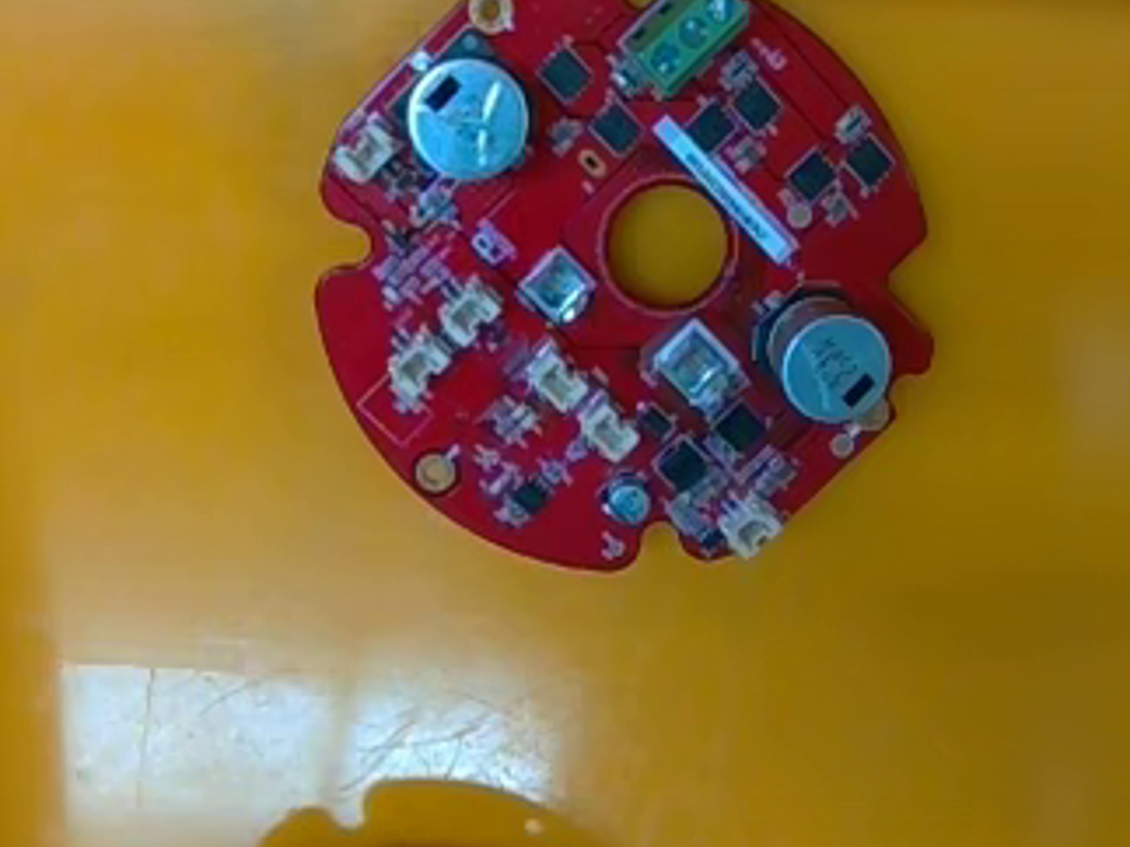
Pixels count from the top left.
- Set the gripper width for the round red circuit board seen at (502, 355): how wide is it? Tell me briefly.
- Something like 9 cm.
